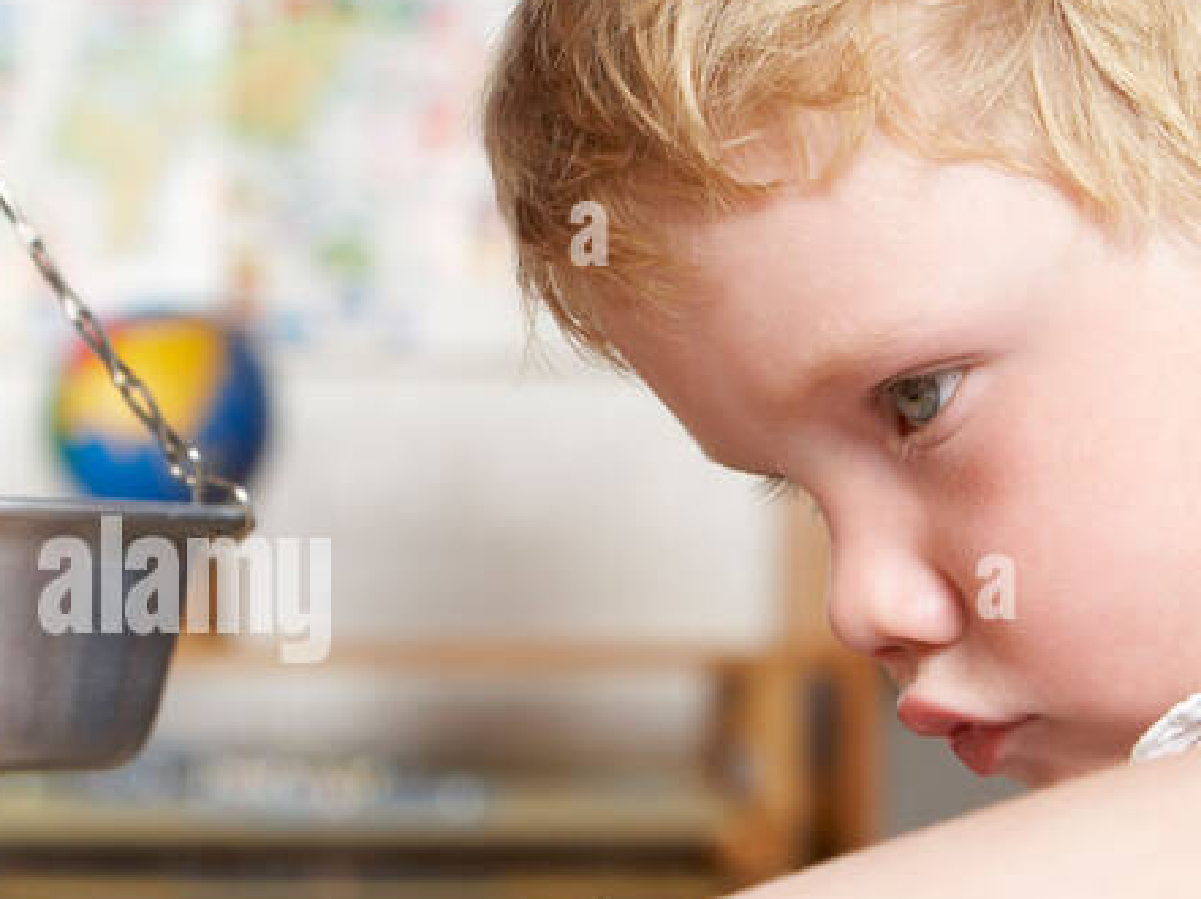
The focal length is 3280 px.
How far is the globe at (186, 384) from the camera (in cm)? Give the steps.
Edges: (49, 405), (272, 405)
True size ≈ 25.2 cm
Apparent size = 272 − 49 = 223 px
Distance = focal length × true size / apparent size = 3280 × 25.2 / 223 = 370.7 cm
